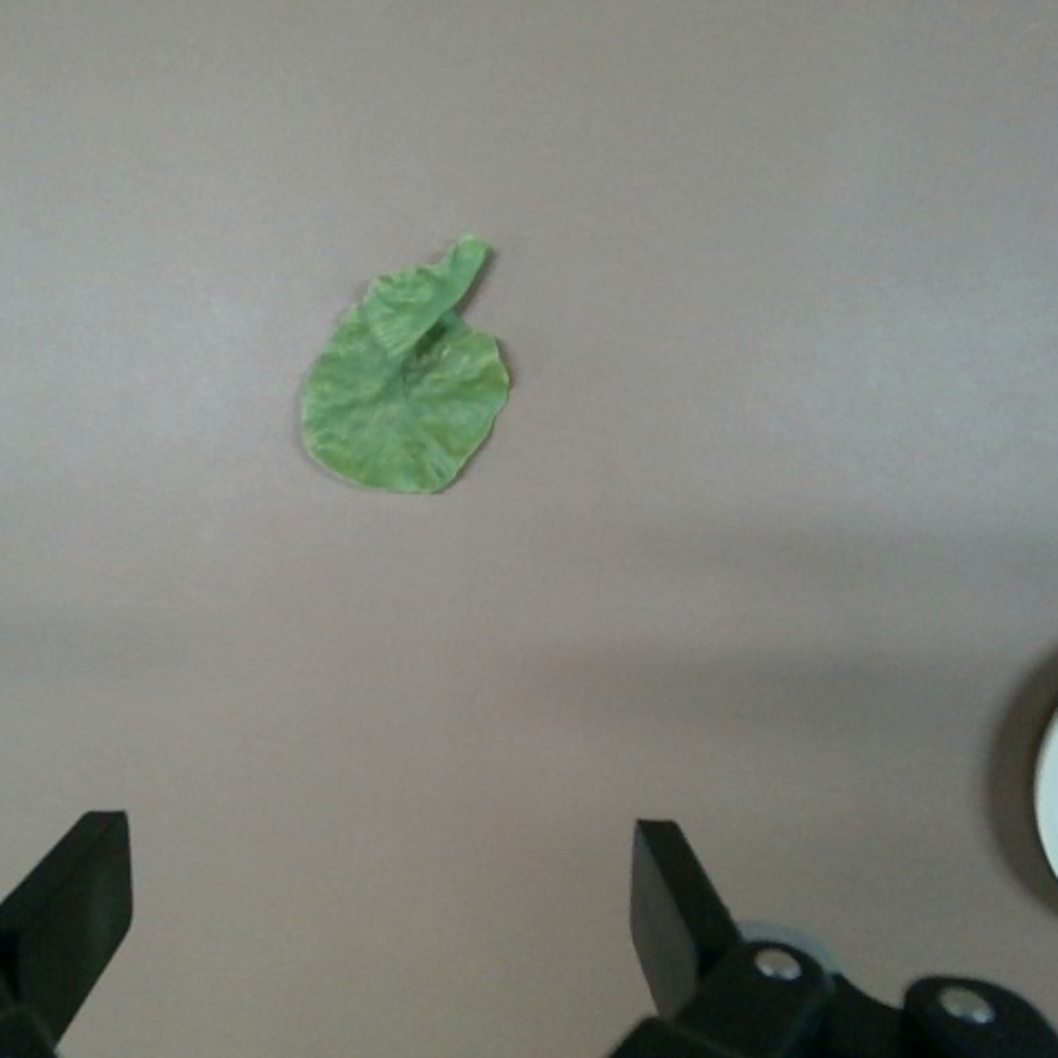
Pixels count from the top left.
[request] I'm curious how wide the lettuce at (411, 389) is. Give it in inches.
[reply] around 4.0 in
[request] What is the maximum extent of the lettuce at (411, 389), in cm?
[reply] around 14.7 cm
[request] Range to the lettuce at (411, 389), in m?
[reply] around 0.475 m
